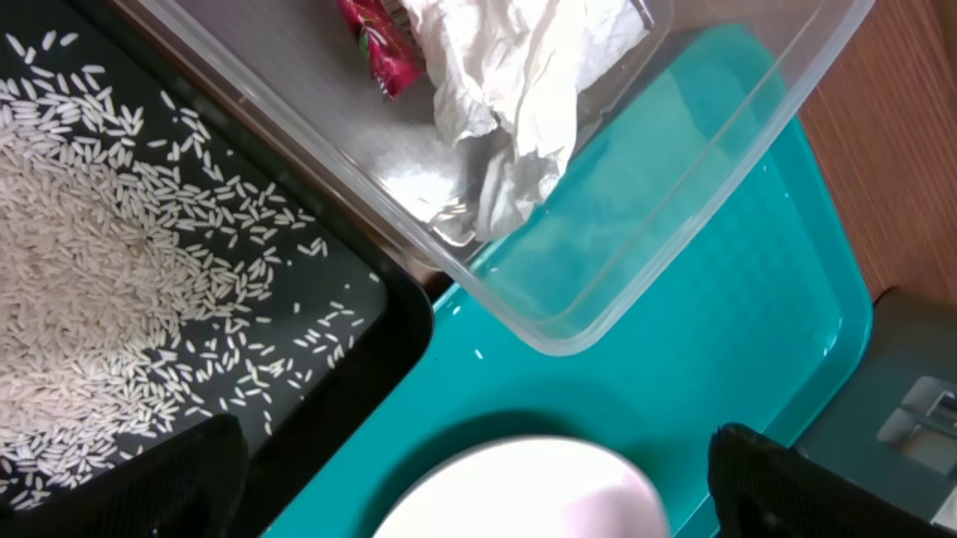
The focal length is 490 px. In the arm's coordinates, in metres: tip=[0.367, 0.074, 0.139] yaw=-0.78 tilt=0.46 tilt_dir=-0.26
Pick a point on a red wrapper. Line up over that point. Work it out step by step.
Red wrapper: pixel (386, 47)
Spot straight below the gripper: (349, 273)
Error right in the image ≈ 0.007 m
Error up in the image ≈ 0.090 m
Image right, in the arm's axes = (cos(yaw), sin(yaw)) = (cos(-0.78), sin(-0.78)) = (0.711, -0.703)
Image up, in the arm's axes = (-sin(yaw), cos(yaw)) = (0.703, 0.711)
Move = error right · image right + error up · image up = 0.007 · (0.711, -0.703) + 0.090 · (0.703, 0.711) = (0.068, 0.059) m
Goal = tip + move = (0.367, 0.074) + (0.068, 0.059) = (0.435, 0.133) m
Distance to move = √(0.068² + 0.059²) = 0.090 m
Lined up to begin with (within 0.02 m)? 0.090 ≥ 0.02, so no
